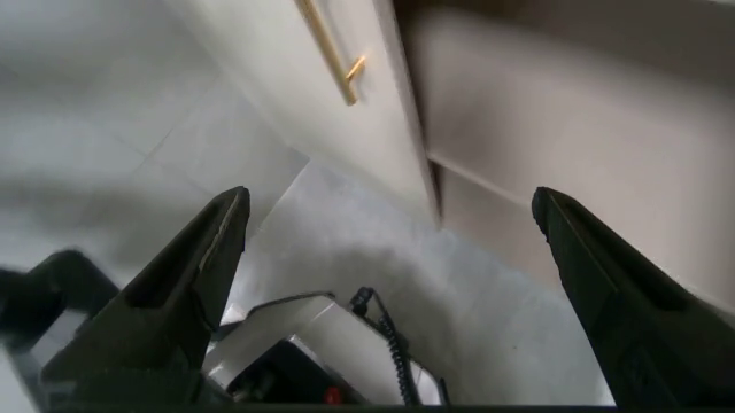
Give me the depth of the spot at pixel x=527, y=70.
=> About 50.0 cm from the camera.
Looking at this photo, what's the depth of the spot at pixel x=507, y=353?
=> Roughly 73.8 cm from the viewpoint.
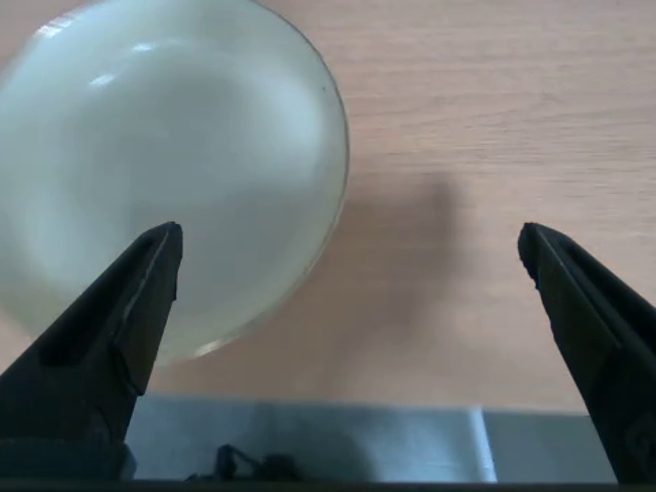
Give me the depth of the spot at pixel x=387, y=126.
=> About 20.4 cm from the camera.
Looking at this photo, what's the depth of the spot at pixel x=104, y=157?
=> Roughly 20.9 cm from the viewpoint.
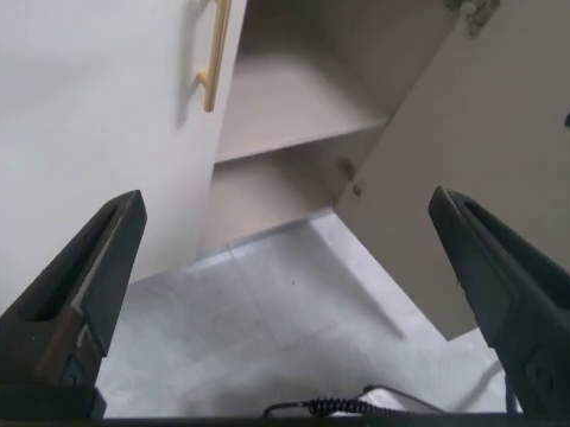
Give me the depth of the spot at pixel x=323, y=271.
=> About 100.6 cm from the camera.
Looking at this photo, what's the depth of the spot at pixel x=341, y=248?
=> Roughly 106.2 cm from the viewpoint.
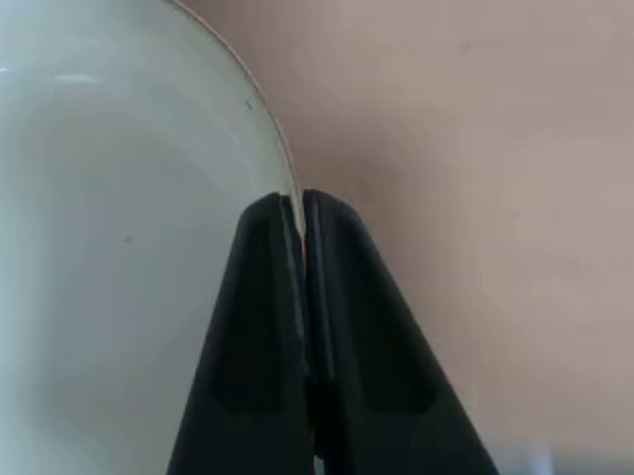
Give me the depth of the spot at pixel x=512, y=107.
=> About 22.3 cm from the camera.
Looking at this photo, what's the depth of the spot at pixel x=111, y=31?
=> Roughly 15.2 cm from the viewpoint.
